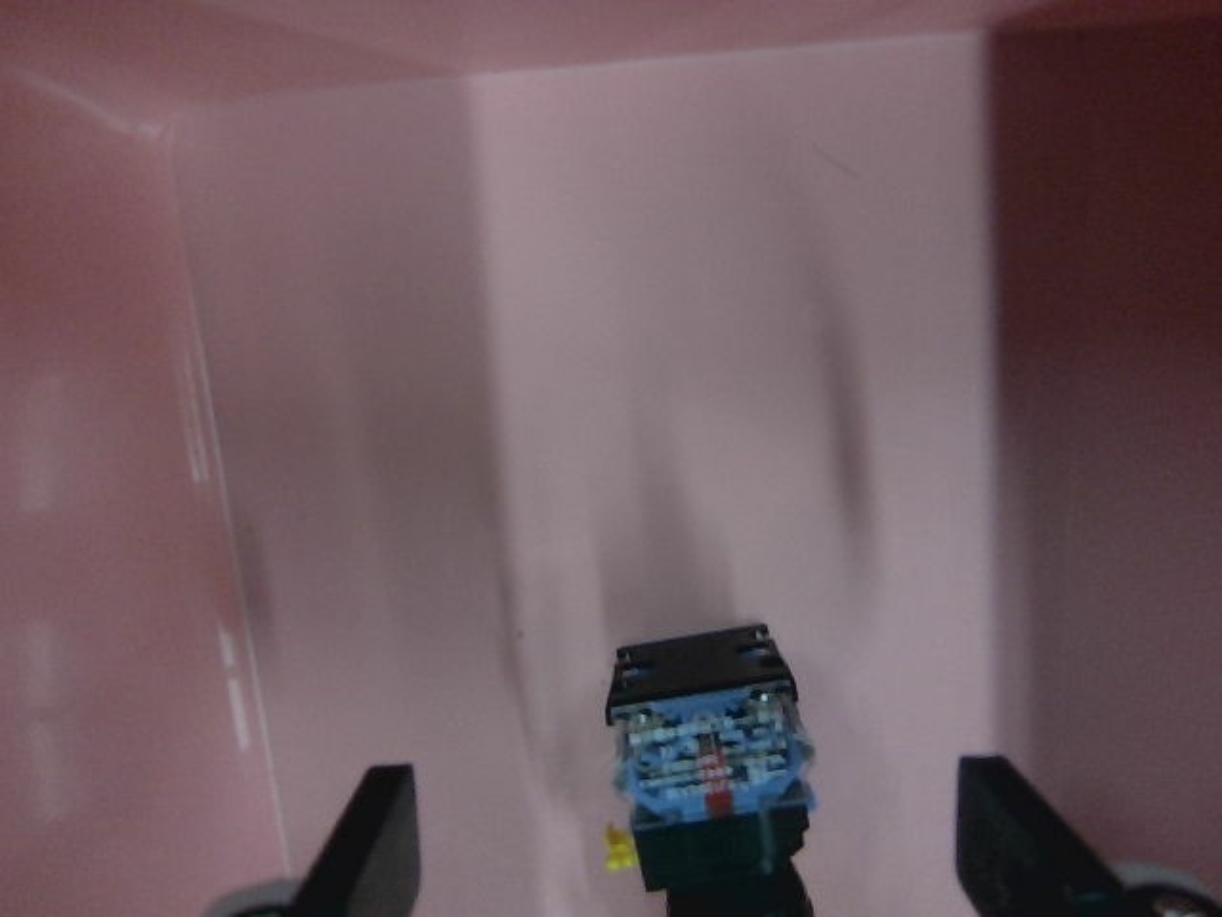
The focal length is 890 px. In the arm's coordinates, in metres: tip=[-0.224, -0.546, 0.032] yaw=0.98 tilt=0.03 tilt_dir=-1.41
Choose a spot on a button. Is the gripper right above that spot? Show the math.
Button: at (711, 755)
Going straight down, the gripper lands at: (681, 780)
Gap right in the picture ~ 0.005 m
Gap up in the picture ~ 0.005 m
Picture right, in the arm's axes = (cos(yaw), sin(yaw)) = (cos(0.98), sin(0.98)) = (0.557, 0.830)
Picture up, in the arm's axes = (-sin(yaw), cos(yaw)) = (-0.830, 0.557)
Move = gap right * picture right + gap up * picture up = 0.005 * (0.557, 0.830) + 0.005 * (-0.830, 0.557) = (-0.001, 0.007) m
New position = tip + move = (-0.224, -0.546) + (-0.001, 0.007) = (-0.225, -0.539) m
Distance to move = sqrt((-0.001)**2 + 0.007**2) = 0.007 m
Lined up (within 0.02 m)? 0.007 < 0.02, so yes
